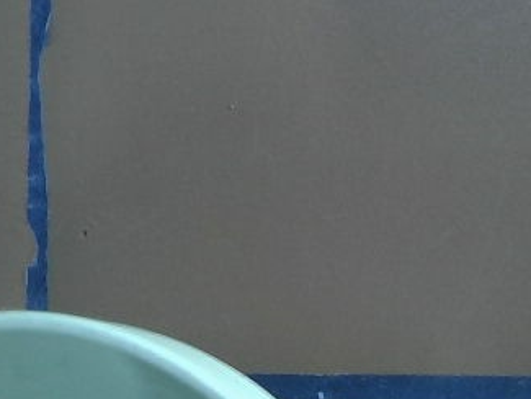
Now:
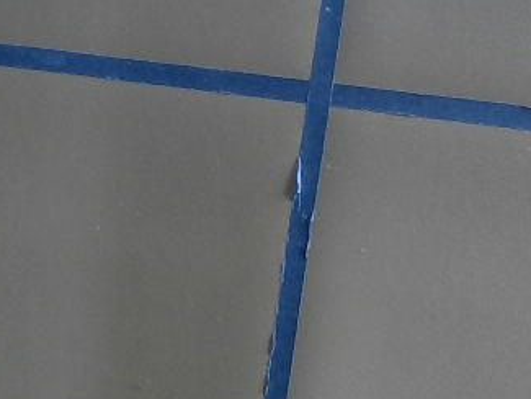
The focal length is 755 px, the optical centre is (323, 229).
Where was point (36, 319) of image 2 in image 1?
out of view
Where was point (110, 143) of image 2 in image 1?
out of view
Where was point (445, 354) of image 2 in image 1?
out of view
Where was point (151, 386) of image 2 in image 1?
out of view
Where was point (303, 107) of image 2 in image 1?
out of view
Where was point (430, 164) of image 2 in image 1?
out of view
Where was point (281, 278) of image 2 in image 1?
out of view
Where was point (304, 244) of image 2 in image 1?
out of view
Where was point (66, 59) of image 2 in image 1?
out of view
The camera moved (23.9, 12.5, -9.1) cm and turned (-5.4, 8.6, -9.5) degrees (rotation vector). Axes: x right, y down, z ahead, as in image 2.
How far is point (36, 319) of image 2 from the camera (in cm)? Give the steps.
Match in image 1: out of view, so can't triangulate
Depth ≈ 33.8 cm
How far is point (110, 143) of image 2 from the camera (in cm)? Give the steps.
Match in image 1: out of view, so can't triangulate
Depth ≈ 33.4 cm
